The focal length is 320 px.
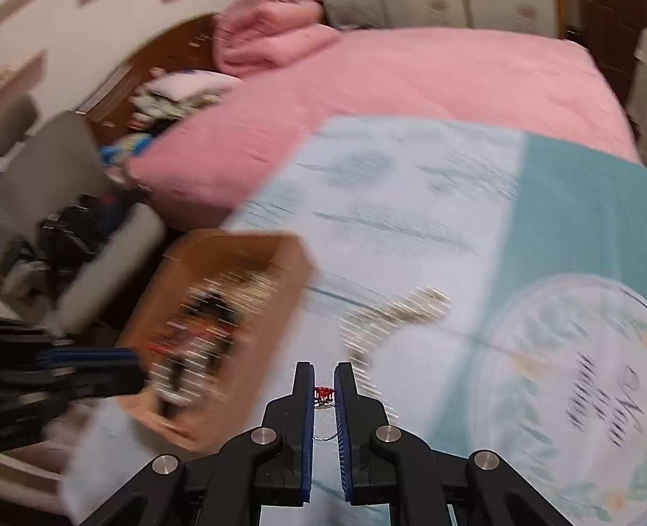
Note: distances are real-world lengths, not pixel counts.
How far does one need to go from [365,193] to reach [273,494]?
30.3 centimetres

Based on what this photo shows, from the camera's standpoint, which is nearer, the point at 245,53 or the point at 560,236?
the point at 560,236

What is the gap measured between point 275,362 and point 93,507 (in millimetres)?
246

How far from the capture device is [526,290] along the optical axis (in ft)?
0.67

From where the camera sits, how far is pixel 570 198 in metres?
0.24

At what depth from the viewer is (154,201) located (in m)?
1.01

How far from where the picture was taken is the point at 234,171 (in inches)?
30.49

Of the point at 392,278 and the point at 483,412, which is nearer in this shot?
the point at 483,412

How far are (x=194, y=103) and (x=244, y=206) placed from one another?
4.311 ft

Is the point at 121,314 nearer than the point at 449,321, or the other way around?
the point at 449,321

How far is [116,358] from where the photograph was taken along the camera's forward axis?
12.9 cm

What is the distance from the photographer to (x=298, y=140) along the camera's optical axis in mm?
759

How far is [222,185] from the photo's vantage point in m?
0.78

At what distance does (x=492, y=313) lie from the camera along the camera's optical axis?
20.3 cm

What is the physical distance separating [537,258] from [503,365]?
3.99 inches

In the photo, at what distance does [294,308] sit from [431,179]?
7.76 inches

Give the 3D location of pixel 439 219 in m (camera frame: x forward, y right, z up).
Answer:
(0.275, 0.105, 0.041)

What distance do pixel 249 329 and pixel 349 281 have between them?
0.309ft

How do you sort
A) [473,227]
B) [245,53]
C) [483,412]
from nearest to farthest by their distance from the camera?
[483,412] < [473,227] < [245,53]

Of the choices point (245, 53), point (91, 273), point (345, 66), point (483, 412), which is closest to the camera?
point (483, 412)

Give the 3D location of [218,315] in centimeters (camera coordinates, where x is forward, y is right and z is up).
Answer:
(25.0, -8.7, -4.2)

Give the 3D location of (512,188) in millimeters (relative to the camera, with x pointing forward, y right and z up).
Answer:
(274, 190, 80)

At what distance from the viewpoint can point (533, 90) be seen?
65.7cm
